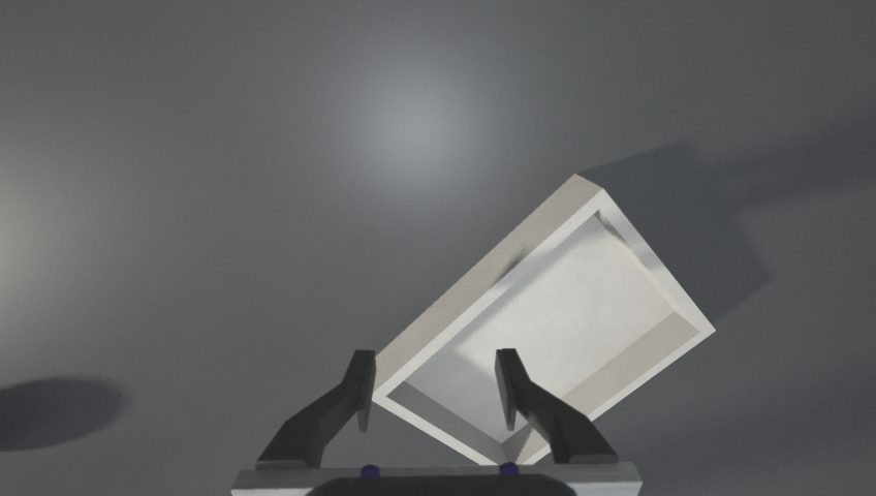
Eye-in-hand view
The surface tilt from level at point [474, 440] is 90 deg.
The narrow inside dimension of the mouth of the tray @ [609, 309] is 3.9 inches.
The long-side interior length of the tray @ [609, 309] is 5.3 inches.
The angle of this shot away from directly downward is 26 deg.
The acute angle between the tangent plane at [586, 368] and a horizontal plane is 0 deg.
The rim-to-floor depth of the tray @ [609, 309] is 0.8 inches.
